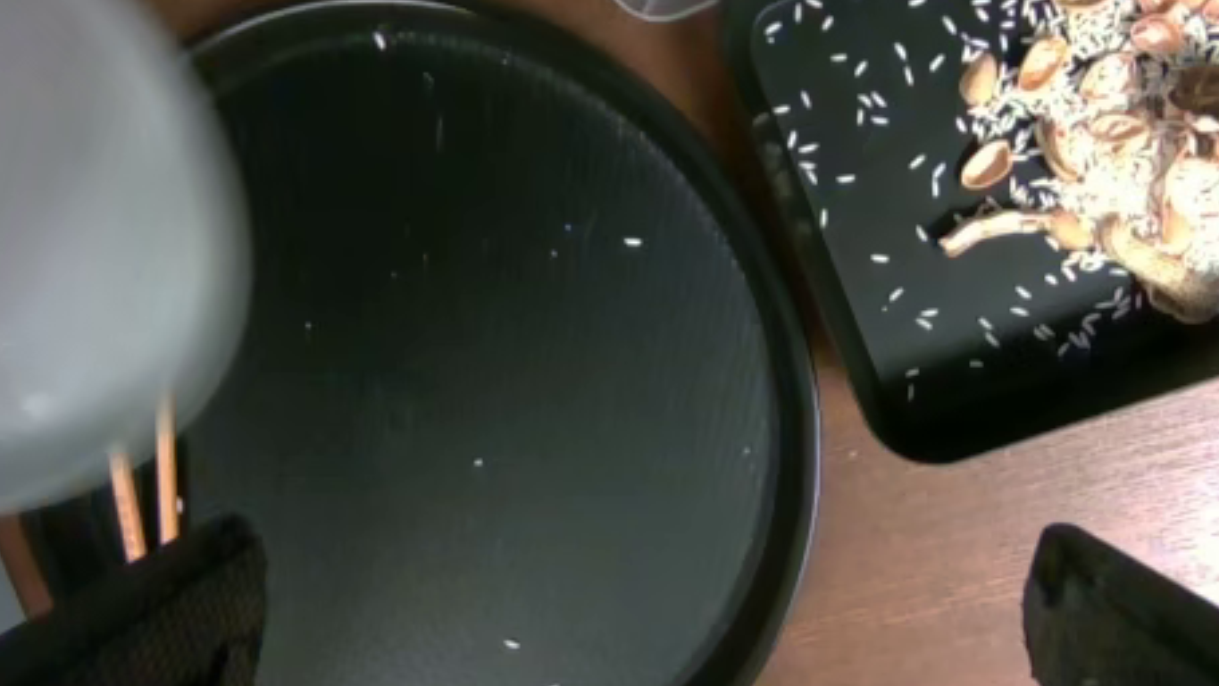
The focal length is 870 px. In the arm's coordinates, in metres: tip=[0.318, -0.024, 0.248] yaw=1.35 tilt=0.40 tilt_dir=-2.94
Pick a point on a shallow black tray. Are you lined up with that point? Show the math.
Shallow black tray: at (949, 408)
Going straight down, the gripper lands at: (753, 297)
Error right in the picture ≈ 0.075 m
Error up in the picture ≈ -0.042 m
Picture right, in the arm's axes = (cos(yaw), sin(yaw)) = (cos(1.35), sin(1.35)) = (0.219, 0.976)
Picture up, in the arm's axes = (-sin(yaw), cos(yaw)) = (-0.976, 0.219)
Move = error right × picture right + error up × picture up = 0.075 × (0.219, 0.976) + (-0.042) × (-0.976, 0.219) = (0.057, 0.064) m
Goal = tip + move = (0.318, -0.024) + (0.057, 0.064) = (0.375, 0.040) m
Distance to move = √(0.057² + 0.064²) = 0.086 m
Lined up (within 0.02 m)? 0.086 ≥ 0.02, so no
